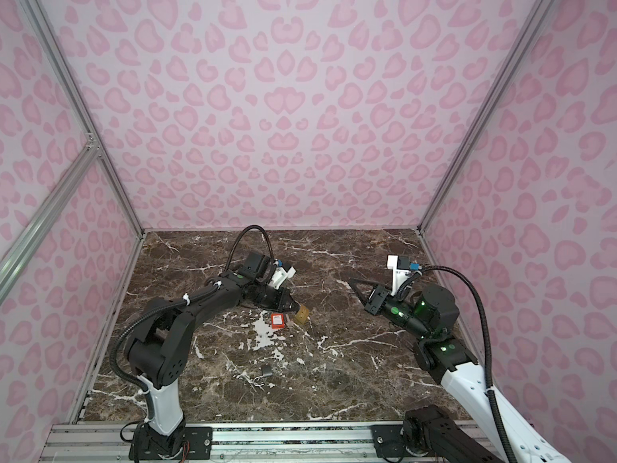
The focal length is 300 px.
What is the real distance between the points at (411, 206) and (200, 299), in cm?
98.1
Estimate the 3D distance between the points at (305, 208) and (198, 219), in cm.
44.2
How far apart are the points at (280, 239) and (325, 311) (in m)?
0.36
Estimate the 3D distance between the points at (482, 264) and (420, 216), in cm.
34.4
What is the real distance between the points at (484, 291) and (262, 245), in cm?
76.0
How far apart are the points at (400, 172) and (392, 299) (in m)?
0.61
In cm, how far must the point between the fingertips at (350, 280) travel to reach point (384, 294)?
10.8
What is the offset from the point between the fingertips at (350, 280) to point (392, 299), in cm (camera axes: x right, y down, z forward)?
7.0, 3.4, -7.8
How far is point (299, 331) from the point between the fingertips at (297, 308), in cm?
11.7
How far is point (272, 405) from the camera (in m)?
0.81
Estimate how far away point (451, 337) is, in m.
0.60
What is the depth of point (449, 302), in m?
0.56
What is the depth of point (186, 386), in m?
0.84
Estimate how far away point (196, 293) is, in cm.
58.6
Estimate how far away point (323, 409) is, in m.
0.80
